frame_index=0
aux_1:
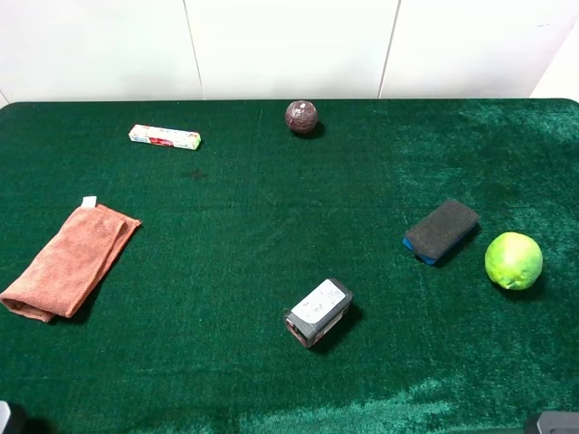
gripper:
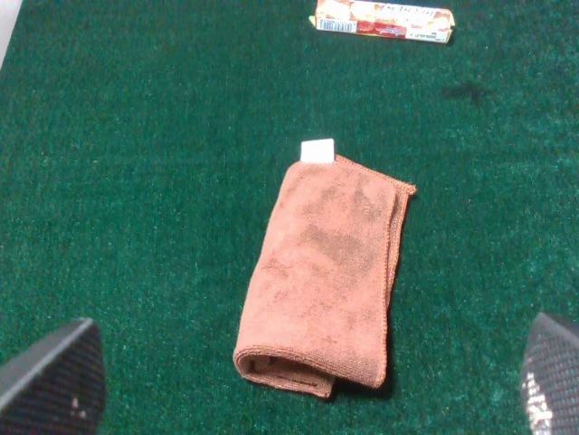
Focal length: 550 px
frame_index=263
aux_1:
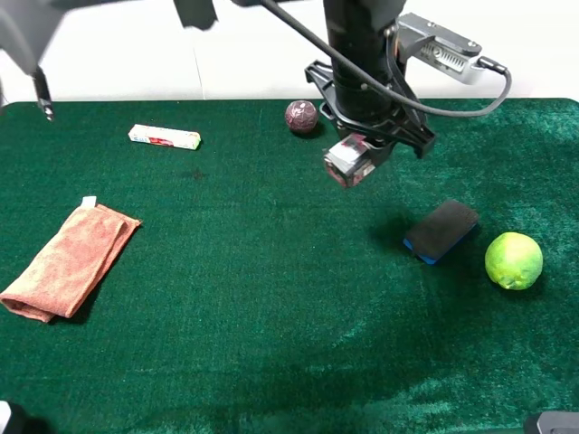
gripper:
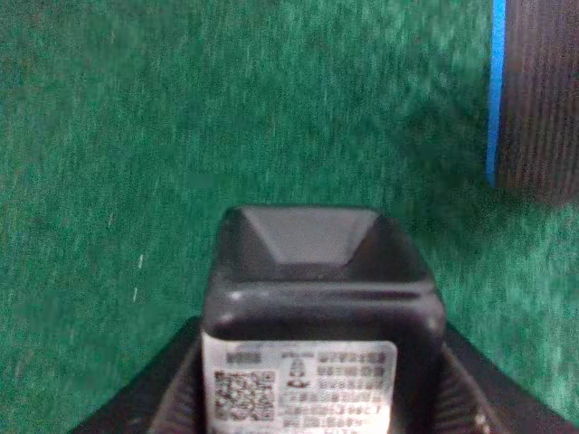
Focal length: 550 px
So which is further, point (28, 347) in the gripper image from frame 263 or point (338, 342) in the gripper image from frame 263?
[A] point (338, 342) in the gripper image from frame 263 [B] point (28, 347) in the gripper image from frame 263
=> [B] point (28, 347) in the gripper image from frame 263
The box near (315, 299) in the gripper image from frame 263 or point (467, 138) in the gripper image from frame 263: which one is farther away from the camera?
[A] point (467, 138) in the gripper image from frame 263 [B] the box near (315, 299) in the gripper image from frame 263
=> [A] point (467, 138) in the gripper image from frame 263
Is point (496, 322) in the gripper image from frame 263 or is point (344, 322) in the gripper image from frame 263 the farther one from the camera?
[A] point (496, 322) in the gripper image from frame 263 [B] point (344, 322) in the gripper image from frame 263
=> [A] point (496, 322) in the gripper image from frame 263
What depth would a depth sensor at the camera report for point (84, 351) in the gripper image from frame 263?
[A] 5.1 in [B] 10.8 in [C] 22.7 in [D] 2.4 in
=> [B] 10.8 in
